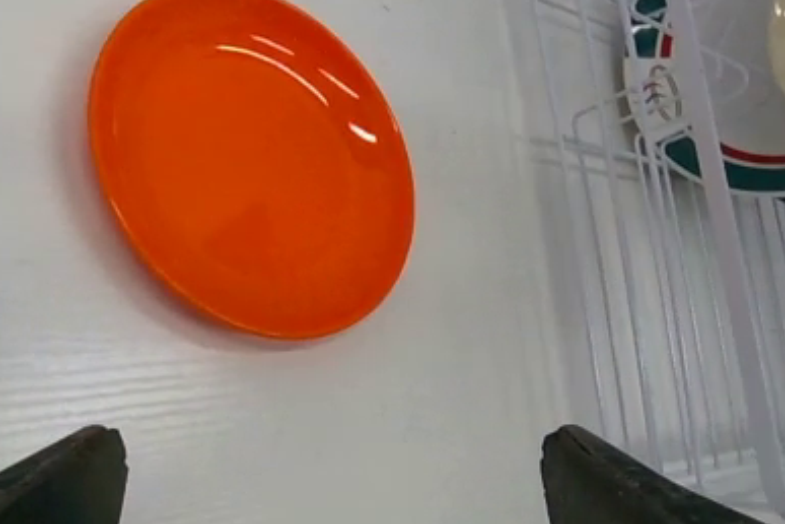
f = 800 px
**How close are the fingertips to the dish rack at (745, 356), distance-wise (centimeters)?**
Around 26.3 centimetres to the dish rack.

**Is the orange-red plate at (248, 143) on the gripper's right or left side?**
Hmm, left.

**How much more forward travel do the fingers need to be level with the orange-red plate (centimeters)?**
Estimated 19.3 centimetres.

